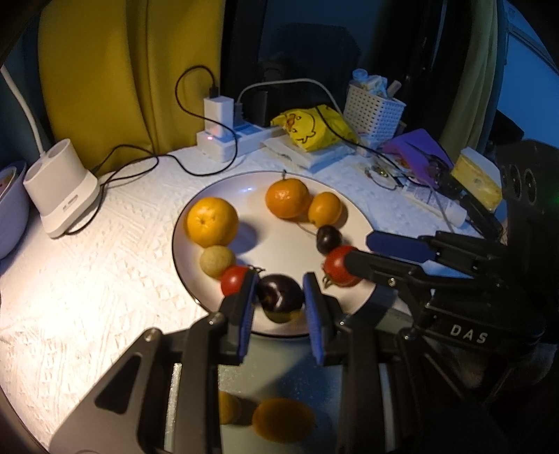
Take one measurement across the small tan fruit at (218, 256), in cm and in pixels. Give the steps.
Physical size ≈ 2.6 cm
Endpoints: (203, 272), (228, 247)
Size in the image = √((228 - 203)² + (272 - 247)²) = 35 px
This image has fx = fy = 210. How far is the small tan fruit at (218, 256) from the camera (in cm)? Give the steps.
Depth = focal length × physical size / size in the image = 210 × 2.6 / 35 = 15.6 cm
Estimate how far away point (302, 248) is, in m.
0.20
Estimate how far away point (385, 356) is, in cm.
6.2
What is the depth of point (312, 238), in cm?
20.6
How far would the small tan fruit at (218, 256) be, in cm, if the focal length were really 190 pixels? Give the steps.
Depth = focal length × physical size / size in the image = 190 × 2.6 / 35 = 14.1 cm
